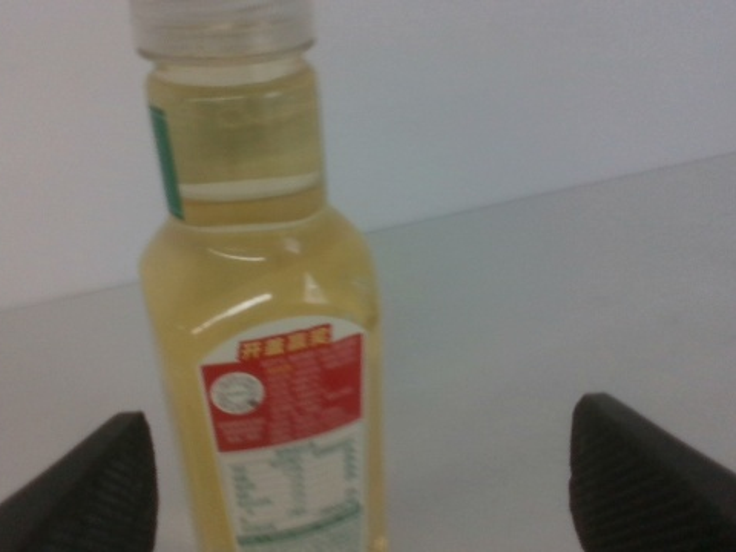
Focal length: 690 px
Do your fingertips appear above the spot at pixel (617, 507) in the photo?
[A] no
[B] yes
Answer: [B]
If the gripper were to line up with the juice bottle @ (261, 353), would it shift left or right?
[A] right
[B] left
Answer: [B]
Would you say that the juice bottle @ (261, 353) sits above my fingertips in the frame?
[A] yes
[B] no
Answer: [A]
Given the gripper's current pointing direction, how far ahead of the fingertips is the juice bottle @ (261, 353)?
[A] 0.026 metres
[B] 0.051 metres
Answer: [B]
